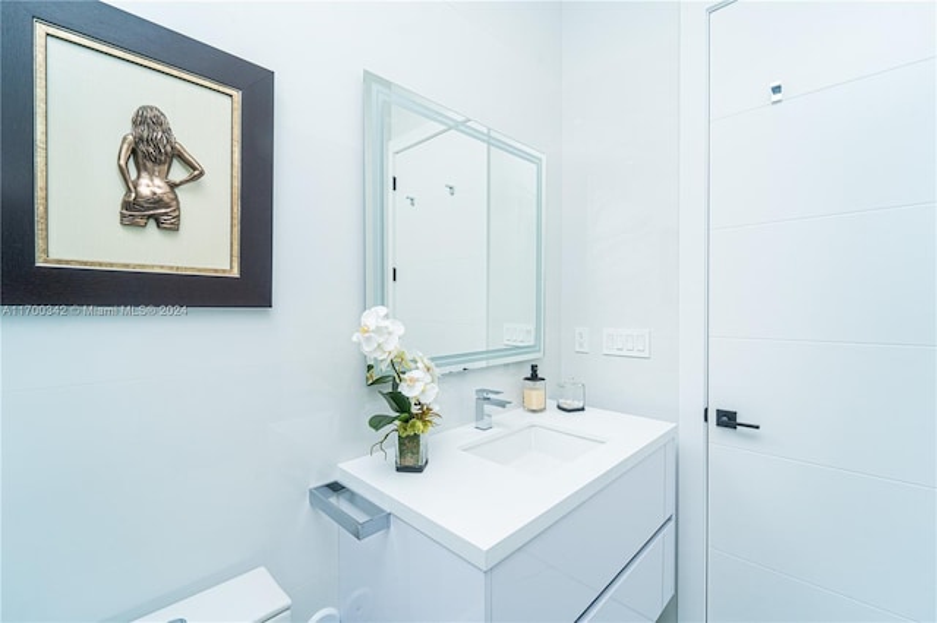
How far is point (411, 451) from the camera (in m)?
0.999
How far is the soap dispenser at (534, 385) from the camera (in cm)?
154.2
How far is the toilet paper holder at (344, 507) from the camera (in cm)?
92.7
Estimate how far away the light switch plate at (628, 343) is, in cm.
159.6
